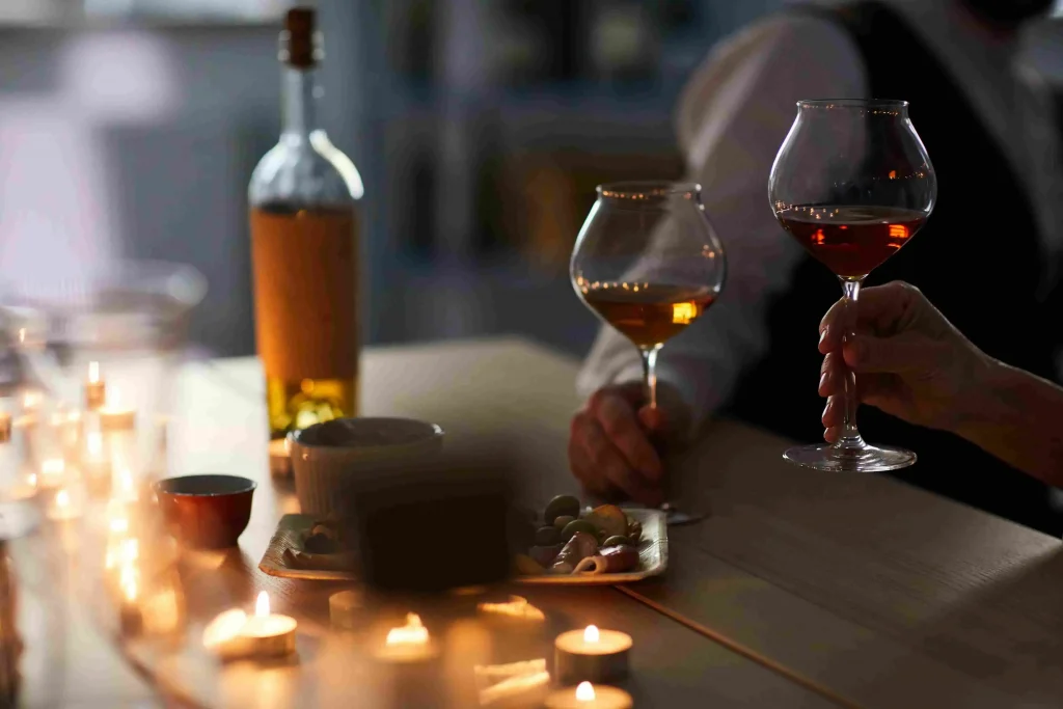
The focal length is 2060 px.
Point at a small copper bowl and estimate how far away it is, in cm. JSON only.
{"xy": [207, 508], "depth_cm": 130.5}
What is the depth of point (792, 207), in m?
1.341
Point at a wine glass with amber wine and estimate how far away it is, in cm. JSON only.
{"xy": [850, 223], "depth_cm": 132.5}
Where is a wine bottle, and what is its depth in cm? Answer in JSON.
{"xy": [305, 253], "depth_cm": 151.3}
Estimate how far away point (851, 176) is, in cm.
133.1
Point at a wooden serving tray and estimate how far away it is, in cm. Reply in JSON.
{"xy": [645, 570], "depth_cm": 123.7}
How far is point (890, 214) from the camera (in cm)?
133.2
